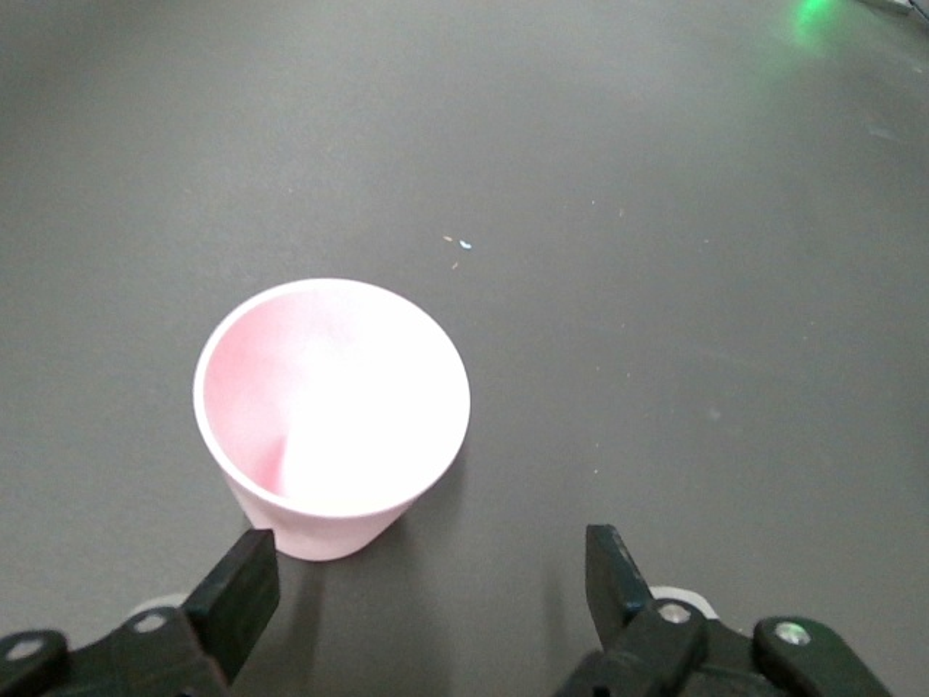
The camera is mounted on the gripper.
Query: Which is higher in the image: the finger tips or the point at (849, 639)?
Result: the finger tips
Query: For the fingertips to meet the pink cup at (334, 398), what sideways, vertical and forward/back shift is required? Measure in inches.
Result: left: 1.5 inches / up: 1.7 inches / forward: 1.7 inches
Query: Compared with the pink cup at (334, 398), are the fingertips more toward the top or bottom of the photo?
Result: bottom
